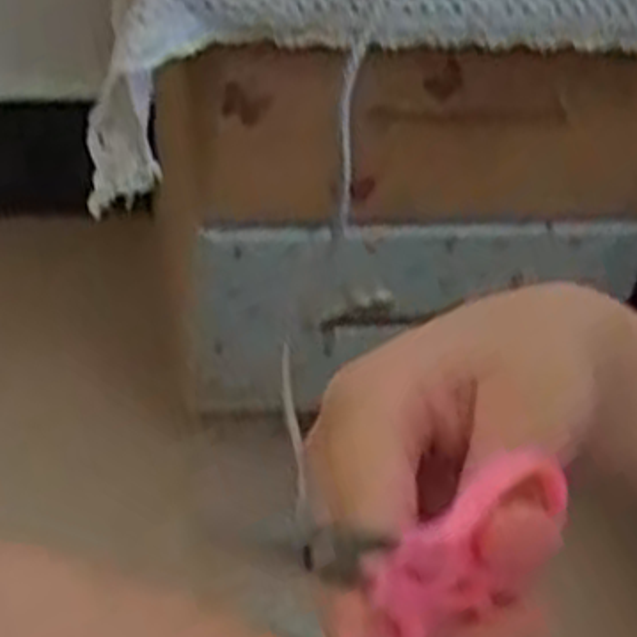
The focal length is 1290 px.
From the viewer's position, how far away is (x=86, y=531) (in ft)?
3.150

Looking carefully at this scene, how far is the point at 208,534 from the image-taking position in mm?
1013

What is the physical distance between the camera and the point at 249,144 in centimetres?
84.6

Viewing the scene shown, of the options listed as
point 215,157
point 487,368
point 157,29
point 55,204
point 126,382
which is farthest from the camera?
point 55,204

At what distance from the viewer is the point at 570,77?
0.885 meters

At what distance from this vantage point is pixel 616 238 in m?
0.955

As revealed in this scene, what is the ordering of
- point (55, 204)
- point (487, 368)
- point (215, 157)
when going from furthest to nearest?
point (55, 204), point (215, 157), point (487, 368)

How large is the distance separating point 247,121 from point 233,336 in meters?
0.190

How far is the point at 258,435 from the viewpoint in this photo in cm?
102.1

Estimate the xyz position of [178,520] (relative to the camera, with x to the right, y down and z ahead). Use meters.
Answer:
(-0.109, 0.158, 0.996)

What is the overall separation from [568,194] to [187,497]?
36.4 centimetres

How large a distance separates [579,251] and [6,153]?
20.62 inches

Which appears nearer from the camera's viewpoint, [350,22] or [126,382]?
[350,22]

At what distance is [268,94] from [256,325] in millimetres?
199

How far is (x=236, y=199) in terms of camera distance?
2.854ft

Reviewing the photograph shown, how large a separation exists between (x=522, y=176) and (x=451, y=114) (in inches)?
3.28

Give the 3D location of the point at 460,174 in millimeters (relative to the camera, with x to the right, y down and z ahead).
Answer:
(98, -99, 904)

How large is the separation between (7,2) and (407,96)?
0.340m

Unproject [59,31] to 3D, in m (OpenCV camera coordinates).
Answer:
(-0.220, -0.243, 1.095)

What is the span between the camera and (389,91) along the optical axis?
0.831m

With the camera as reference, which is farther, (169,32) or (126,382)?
(126,382)

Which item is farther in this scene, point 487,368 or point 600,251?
point 600,251

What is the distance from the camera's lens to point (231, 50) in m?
0.776
